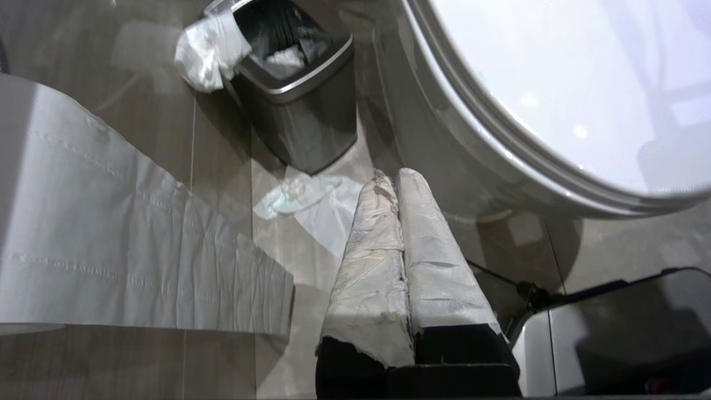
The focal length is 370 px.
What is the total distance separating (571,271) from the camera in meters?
0.71

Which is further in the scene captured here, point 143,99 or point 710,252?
point 710,252

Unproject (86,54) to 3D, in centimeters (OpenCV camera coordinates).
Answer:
(-23.4, -12.7, 32.0)

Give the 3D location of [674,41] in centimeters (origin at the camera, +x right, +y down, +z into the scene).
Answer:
(31.3, -15.6, 35.3)

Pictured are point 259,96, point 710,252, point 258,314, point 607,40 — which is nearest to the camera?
point 607,40

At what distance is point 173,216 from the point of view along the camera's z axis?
0.802 feet

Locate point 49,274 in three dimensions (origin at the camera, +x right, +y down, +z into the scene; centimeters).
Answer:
(-12.2, 3.0, 14.5)

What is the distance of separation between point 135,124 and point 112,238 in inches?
9.93

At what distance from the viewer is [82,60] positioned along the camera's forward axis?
0.31 m

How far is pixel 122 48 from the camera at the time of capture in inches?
14.82

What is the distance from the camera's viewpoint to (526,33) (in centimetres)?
35.7

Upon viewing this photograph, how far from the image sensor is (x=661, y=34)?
13.99 inches

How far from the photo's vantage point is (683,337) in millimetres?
432

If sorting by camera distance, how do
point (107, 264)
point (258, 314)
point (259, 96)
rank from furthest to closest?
point (259, 96)
point (258, 314)
point (107, 264)

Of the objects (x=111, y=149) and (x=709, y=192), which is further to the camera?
(x=709, y=192)

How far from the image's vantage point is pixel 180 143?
49.2 cm

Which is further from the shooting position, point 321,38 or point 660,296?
point 321,38

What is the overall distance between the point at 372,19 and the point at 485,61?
0.72 meters

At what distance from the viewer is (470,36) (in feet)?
1.18

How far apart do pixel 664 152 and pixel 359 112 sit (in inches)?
25.02

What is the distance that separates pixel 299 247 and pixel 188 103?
34.6 cm

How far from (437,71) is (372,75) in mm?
547

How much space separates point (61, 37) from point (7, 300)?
0.835 feet
